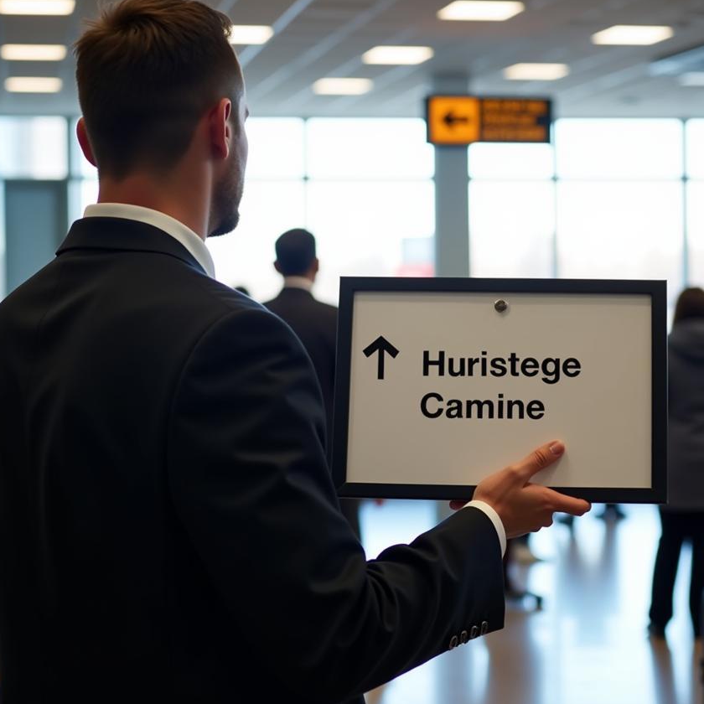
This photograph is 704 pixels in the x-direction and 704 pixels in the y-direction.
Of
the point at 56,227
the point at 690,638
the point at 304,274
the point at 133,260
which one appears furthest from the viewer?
the point at 56,227

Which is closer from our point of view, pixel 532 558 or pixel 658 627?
pixel 658 627

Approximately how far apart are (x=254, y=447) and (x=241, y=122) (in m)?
0.42

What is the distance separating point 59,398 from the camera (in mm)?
1198

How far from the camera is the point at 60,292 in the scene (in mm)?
1294

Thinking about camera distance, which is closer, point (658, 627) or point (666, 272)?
point (658, 627)

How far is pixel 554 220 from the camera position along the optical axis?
15.7m

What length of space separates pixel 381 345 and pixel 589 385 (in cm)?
26

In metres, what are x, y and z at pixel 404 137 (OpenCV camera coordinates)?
(0.65, -2.64, 15.44)

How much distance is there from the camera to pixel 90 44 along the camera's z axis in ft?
4.20

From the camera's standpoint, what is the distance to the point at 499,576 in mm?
1330

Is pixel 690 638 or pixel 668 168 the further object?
pixel 668 168

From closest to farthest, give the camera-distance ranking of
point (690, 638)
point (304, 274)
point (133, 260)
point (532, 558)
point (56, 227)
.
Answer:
point (133, 260) → point (304, 274) → point (690, 638) → point (532, 558) → point (56, 227)

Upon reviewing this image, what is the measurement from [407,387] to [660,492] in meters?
0.33

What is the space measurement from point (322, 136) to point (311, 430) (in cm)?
1453

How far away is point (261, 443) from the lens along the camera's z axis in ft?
3.67

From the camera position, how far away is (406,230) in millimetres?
15478

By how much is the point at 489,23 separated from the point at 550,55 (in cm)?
151

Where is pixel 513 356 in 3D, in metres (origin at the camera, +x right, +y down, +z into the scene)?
(0.20, 0.01, 1.51)

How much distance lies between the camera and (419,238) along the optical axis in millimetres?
15617

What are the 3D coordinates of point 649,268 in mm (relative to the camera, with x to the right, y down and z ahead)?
(3801, -1066, 15954)

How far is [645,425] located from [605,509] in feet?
34.6

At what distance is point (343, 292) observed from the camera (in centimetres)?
155
